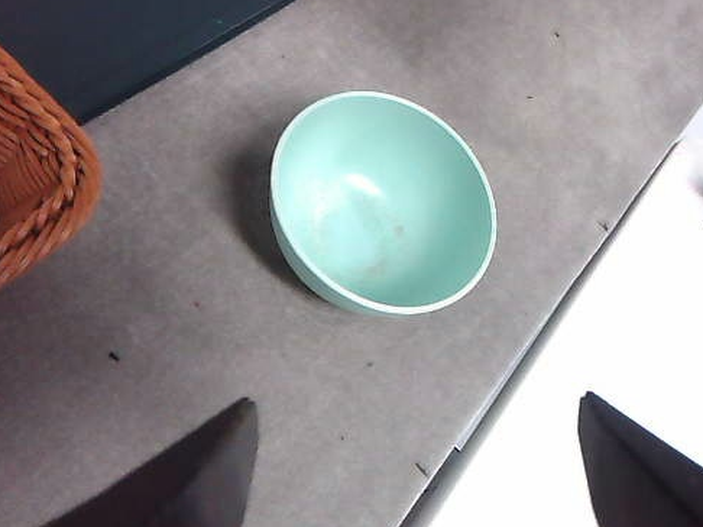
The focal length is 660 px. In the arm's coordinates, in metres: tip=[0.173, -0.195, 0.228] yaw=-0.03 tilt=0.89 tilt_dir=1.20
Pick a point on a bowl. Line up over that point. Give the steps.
Bowl: pixel (382, 197)
Where the gripper would land: (249, 517)
Error right in the image ~ 0.053 m
Error up in the image ~ 0.170 m
Image right, in the arm's axes = (cos(yaw), sin(yaw)) = (cos(-0.03), sin(-0.03)) = (1.000, -0.030)
Image up, in the arm's axes = (-sin(yaw), cos(yaw)) = (0.030, 1.000)
Move = error right * image right + error up * image up = 0.053 * (1.000, -0.030) + 0.170 * (0.030, 1.000) = (0.058, 0.168) m
New position = tip + move = (0.173, -0.195) + (0.058, 0.168) = (0.231, -0.027) m
Length of the move = sqrt(0.058**2 + 0.168**2) = 0.178 m
Lined up before moving (within 0.02 m)? 0.178 >= 0.02, so no
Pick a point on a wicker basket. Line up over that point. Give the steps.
Wicker basket: pixel (22, 164)
Where the gripper would land: (249, 517)
Error right in the image ~ -0.113 m
Error up in the image ~ 0.126 m
Image right, in the arm's axes = (cos(yaw), sin(yaw)) = (cos(-0.03), sin(-0.03)) = (1.000, -0.030)
Image up, in the arm's axes = (-sin(yaw), cos(yaw)) = (0.030, 1.000)
Move = error right * image right + error up * image up = -0.113 * (1.000, -0.030) + 0.126 * (0.030, 1.000) = (-0.109, 0.129) m
New position = tip + move = (0.173, -0.195) + (-0.109, 0.129) = (0.064, -0.066) m
Length of the move = sqrt((-0.109)**2 + 0.129**2) = 0.169 m
Lined up before moving (within 0.02 m)? 0.169 >= 0.02, so no
